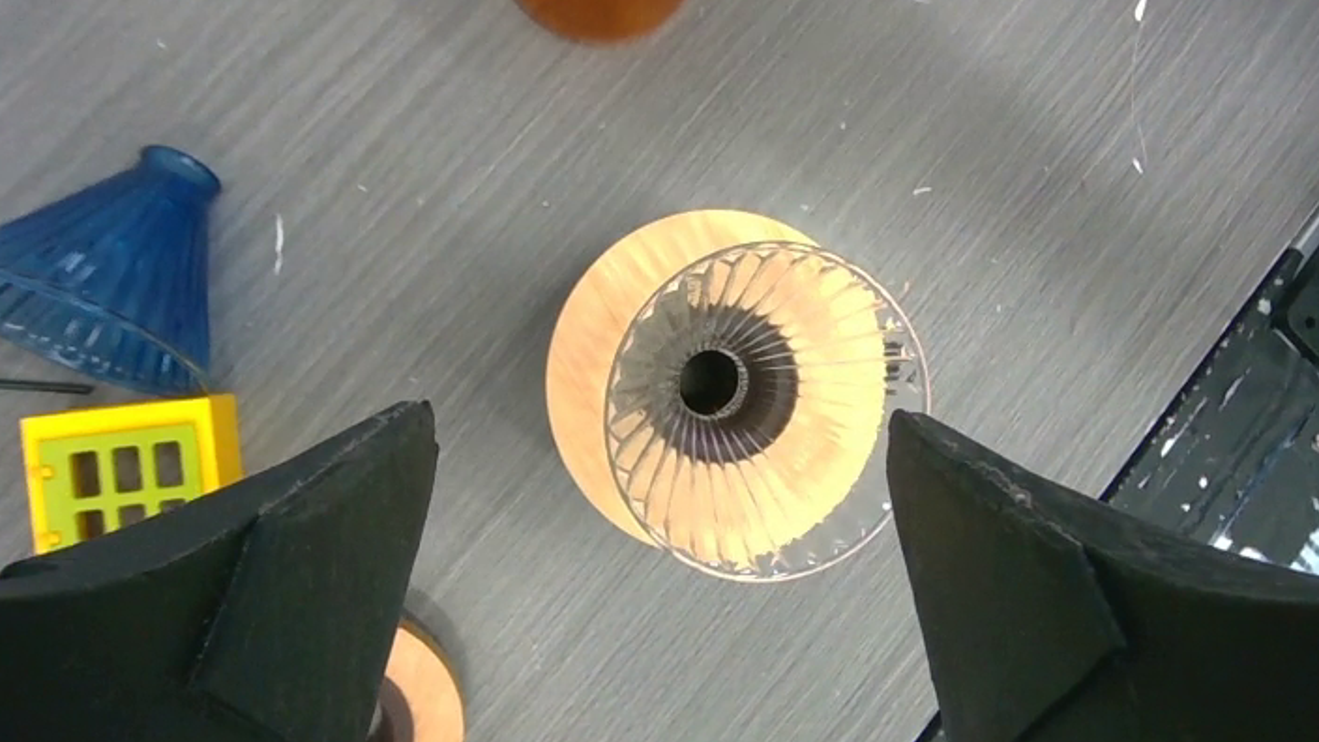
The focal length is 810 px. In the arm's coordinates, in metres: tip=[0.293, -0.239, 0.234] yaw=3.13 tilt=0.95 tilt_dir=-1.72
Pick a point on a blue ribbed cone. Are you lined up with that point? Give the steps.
Blue ribbed cone: at (85, 278)
Where the gripper would land, going straight down: (599, 403)
Gap right in the picture ≈ -0.166 m
Gap up in the picture ≈ 0.042 m
Picture right, in the arm's axes = (cos(yaw), sin(yaw)) = (cos(3.13), sin(3.13)) = (-1.000, 0.012)
Picture up, in the arm's axes = (-sin(yaw), cos(yaw)) = (-0.012, -1.000)
Move = gap right × picture right + gap up × picture up = -0.166 × (-1.000, 0.012) + 0.042 × (-0.012, -1.000) = (0.165, -0.044) m
Goal = tip + move = (0.293, -0.239) + (0.165, -0.044) = (0.458, -0.283) m
Length of the move = √(0.165² + (-0.044)²) = 0.171 m
Lined up (within 0.02 m)? 0.171 ≥ 0.02, so no
